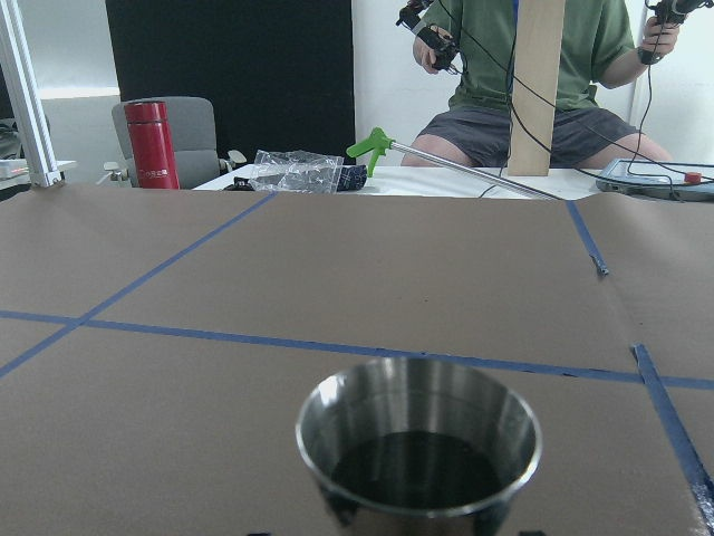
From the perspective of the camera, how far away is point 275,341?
0.367m

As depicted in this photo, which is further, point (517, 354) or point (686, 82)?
point (686, 82)

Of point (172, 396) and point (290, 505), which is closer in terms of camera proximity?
point (290, 505)

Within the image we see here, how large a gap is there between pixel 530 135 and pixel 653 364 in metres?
0.940

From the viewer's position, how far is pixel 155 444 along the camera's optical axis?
272 millimetres

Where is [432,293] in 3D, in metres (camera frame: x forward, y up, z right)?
(0.428, -0.018, 0.062)

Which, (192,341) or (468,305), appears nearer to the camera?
(192,341)

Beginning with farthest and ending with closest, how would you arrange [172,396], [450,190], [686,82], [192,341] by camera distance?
[686,82] → [450,190] → [192,341] → [172,396]

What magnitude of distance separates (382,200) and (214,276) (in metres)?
0.290

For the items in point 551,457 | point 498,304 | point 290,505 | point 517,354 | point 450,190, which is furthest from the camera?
point 450,190

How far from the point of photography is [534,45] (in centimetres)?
113.6

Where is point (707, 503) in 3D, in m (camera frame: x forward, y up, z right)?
(0.223, -0.101, 0.152)

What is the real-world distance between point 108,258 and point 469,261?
36.3 cm

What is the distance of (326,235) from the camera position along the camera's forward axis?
57.7 cm

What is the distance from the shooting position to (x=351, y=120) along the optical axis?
8.098 ft

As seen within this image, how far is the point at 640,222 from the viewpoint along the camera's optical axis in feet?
1.865

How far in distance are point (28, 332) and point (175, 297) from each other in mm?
109

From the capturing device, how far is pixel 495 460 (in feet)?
0.364

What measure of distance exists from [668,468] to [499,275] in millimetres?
232

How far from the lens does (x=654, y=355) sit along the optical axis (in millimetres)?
330

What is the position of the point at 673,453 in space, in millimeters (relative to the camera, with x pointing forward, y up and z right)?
(251, -89, 153)

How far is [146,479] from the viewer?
25.0 cm

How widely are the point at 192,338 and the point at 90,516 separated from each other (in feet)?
0.509
